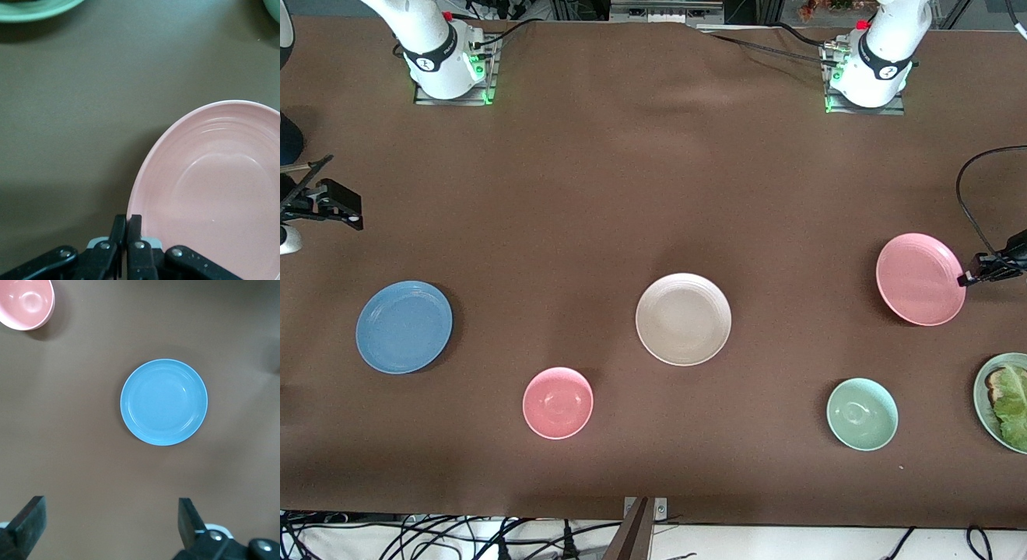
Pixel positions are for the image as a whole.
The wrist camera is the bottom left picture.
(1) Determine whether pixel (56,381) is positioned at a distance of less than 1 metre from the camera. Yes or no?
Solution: yes
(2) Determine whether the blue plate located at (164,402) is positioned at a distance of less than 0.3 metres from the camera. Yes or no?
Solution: no
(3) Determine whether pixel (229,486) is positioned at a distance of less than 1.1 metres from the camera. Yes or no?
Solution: yes
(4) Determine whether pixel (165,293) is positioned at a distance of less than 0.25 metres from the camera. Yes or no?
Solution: no
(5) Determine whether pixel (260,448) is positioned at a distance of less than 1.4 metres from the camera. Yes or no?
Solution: yes
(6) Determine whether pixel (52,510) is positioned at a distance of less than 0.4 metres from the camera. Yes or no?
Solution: no
